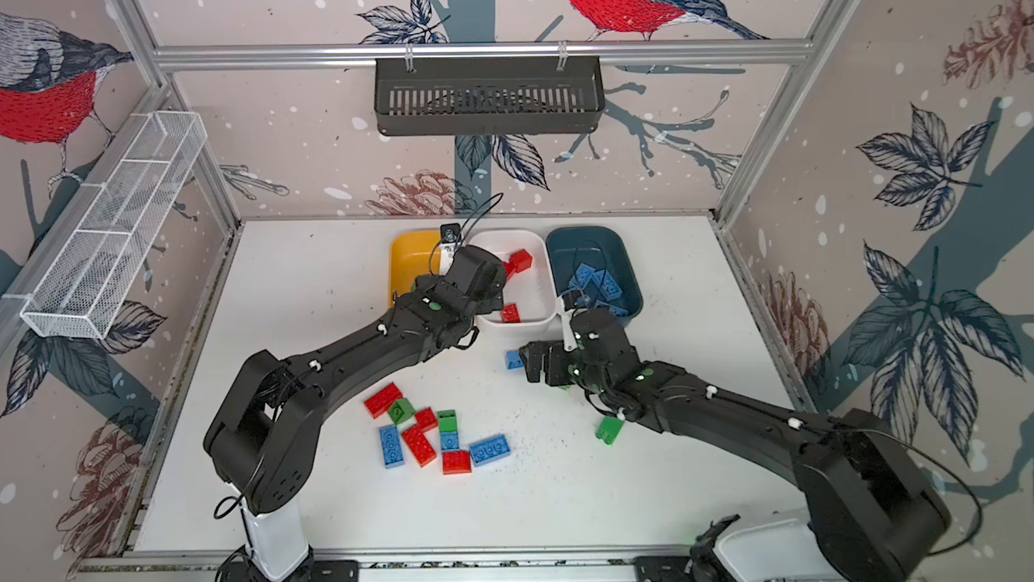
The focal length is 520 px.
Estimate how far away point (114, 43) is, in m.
0.88
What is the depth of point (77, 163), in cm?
79.9
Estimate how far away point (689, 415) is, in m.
0.58
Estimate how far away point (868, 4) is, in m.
0.85
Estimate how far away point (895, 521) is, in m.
0.44
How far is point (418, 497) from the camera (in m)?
0.85
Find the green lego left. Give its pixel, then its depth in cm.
(401, 410), 89.8 cm
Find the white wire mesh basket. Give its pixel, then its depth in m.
(122, 206), 0.821 m
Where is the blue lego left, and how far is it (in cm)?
(392, 448), 87.0 cm
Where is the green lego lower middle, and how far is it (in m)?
(447, 418), 0.897 m
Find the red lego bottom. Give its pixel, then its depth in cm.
(458, 462), 85.3 cm
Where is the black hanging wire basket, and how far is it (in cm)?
(414, 97), 95.8 cm
